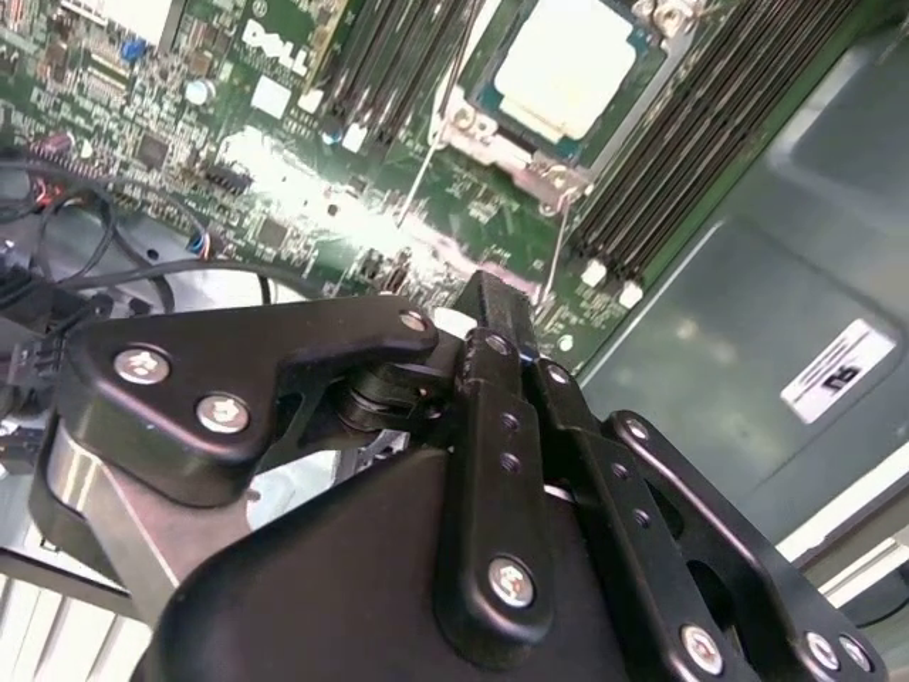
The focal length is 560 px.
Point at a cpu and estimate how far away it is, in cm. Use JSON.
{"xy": [575, 64], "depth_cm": 21.6}
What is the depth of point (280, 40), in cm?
21.9
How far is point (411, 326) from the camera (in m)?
0.116
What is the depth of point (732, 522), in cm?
10.3
